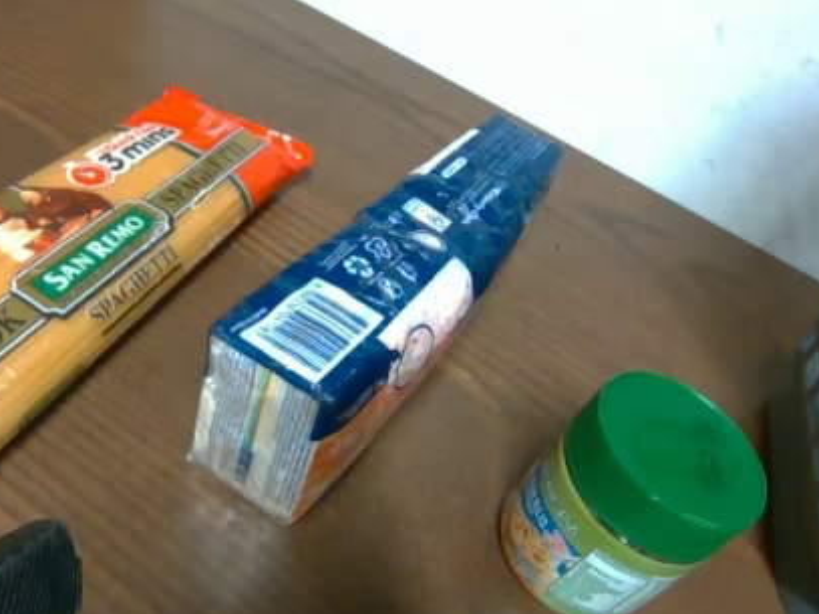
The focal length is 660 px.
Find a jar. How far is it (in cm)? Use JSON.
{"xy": [626, 506], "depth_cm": 21.5}
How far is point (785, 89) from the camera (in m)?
0.491
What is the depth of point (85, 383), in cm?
26.5
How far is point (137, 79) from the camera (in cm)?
43.5
